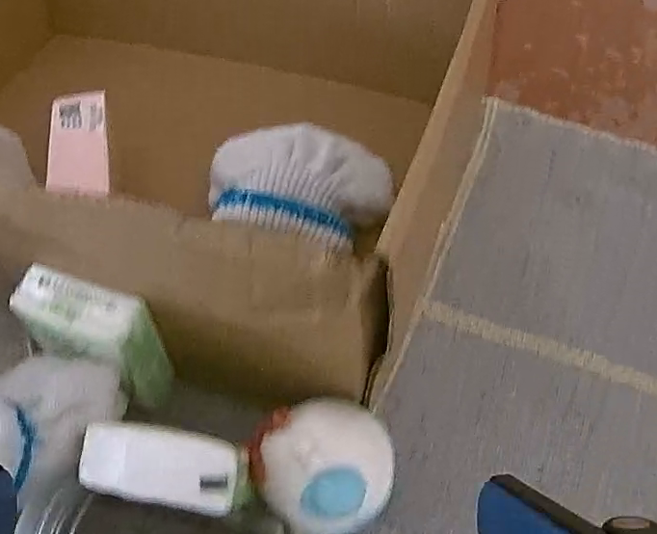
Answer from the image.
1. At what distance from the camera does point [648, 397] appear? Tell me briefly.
Roughly 27.7cm from the viewpoint.
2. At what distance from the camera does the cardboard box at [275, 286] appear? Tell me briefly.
Roughly 20.0cm from the viewpoint.
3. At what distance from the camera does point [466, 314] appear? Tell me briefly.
Roughly 30.5cm from the viewpoint.
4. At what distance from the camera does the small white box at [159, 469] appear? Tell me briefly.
Roughly 19.3cm from the viewpoint.
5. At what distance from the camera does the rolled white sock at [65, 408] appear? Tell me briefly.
Roughly 20.6cm from the viewpoint.
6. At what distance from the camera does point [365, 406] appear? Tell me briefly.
Roughly 24.0cm from the viewpoint.
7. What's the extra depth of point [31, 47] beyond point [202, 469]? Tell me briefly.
It's 23.9cm deeper.
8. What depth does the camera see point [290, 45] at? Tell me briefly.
Roughly 40.0cm.
